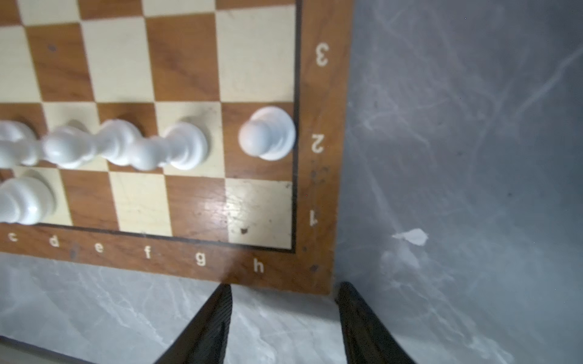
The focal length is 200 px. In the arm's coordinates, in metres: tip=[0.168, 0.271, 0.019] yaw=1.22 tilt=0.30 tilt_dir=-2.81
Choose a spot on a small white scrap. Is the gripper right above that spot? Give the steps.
Small white scrap: at (416, 235)
Spot straight below the gripper: (285, 281)
Offset right in the picture ≈ 0.055 m
Offset up in the picture ≈ 0.029 m
Picture right, in the arm's axes = (cos(yaw), sin(yaw)) = (cos(1.22), sin(1.22)) = (0.344, 0.939)
Picture up, in the arm's axes = (-sin(yaw), cos(yaw)) = (-0.939, 0.344)
Move = offset right · picture right + offset up · picture up = 0.055 · (0.344, 0.939) + 0.029 · (-0.939, 0.344) = (-0.008, 0.062) m
Target = tip + move = (0.168, 0.271) + (-0.008, 0.062) = (0.160, 0.333) m
Length of the move = √((-0.008)² + 0.062²) = 0.063 m
Lined up (within 0.02 m)? 0.063 ≥ 0.02, so no
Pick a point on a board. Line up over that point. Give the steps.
Board: at (152, 63)
Spot straight below the gripper: (285, 281)
Offset right in the picture ≈ -0.045 m
Offset up in the picture ≈ 0.090 m
Picture right, in the arm's axes = (cos(yaw), sin(yaw)) = (cos(1.22), sin(1.22)) = (0.344, 0.939)
Picture up, in the arm's axes = (-sin(yaw), cos(yaw)) = (-0.939, 0.344)
Move = offset right · picture right + offset up · picture up = -0.045 · (0.344, 0.939) + 0.090 · (-0.939, 0.344) = (-0.100, -0.011) m
Target = tip + move = (0.168, 0.271) + (-0.100, -0.011) = (0.068, 0.260) m
Length of the move = √((-0.100)² + (-0.011)²) = 0.101 m
Lined up already (within 0.02 m)? 0.101 ≥ 0.02, so no
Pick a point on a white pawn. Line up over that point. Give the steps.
White pawn: at (179, 149)
Spot straight below the gripper: (285, 281)
Offset right in the picture ≈ -0.031 m
Offset up in the picture ≈ 0.063 m
Picture right, in the arm's axes = (cos(yaw), sin(yaw)) = (cos(1.22), sin(1.22)) = (0.344, 0.939)
Picture up, in the arm's axes = (-sin(yaw), cos(yaw)) = (-0.939, 0.344)
Move = offset right · picture right + offset up · picture up = -0.031 · (0.344, 0.939) + 0.063 · (-0.939, 0.344) = (-0.070, -0.007) m
Target = tip + move = (0.168, 0.271) + (-0.070, -0.007) = (0.098, 0.264) m
Length of the move = √((-0.070)² + (-0.007)²) = 0.070 m
Lined up already (within 0.02 m)? 0.070 ≥ 0.02, so no
